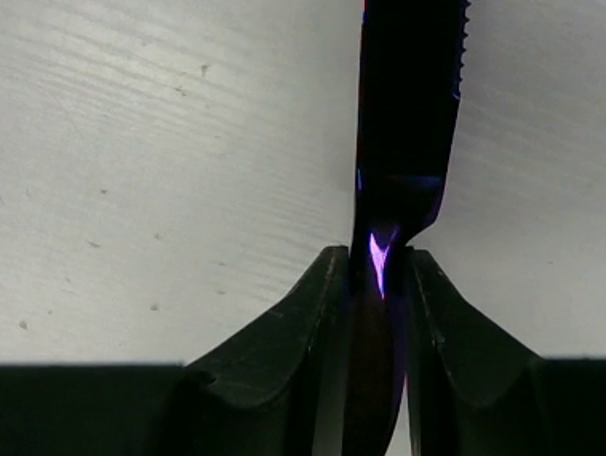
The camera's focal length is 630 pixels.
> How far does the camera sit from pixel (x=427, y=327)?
It's about 9.3 cm away.
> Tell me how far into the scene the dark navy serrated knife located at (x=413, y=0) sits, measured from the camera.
It's roughly 11.7 cm from the lens.
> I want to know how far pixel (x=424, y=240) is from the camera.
It's roughly 16.5 cm from the lens.
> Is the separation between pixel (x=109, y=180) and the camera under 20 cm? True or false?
True
